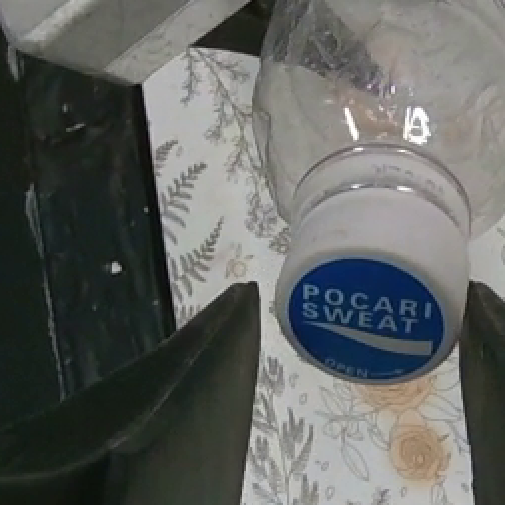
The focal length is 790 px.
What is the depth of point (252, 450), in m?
0.39
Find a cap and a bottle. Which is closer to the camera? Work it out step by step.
Cap: pixel (372, 290), depth ≈ 11.7 cm
Bottle: pixel (394, 106), depth ≈ 14.5 cm
Comparison: 11.7 < 14.5
Answer: cap
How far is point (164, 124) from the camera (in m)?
0.40
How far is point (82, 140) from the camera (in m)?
0.41
